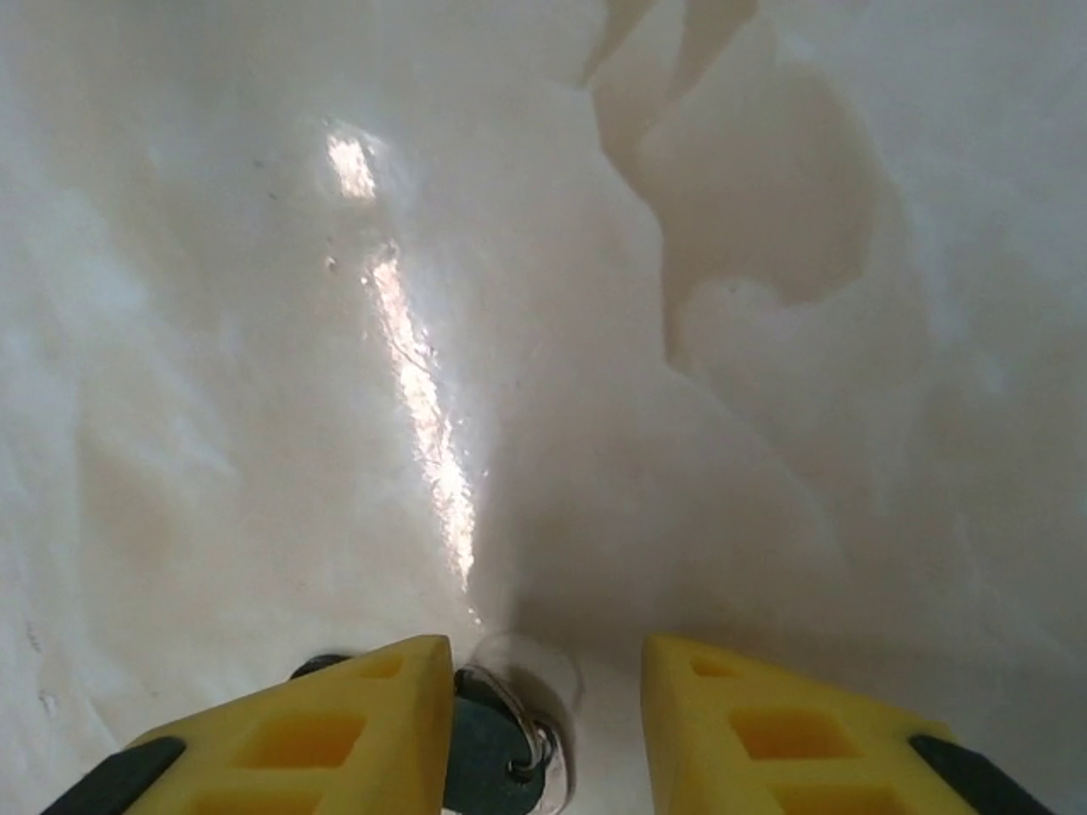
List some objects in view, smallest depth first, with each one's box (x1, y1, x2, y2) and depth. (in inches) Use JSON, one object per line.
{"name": "metal key ring", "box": [459, 664, 550, 773], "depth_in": 4.0}
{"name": "black keychain", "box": [290, 654, 569, 815], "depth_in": 4.0}

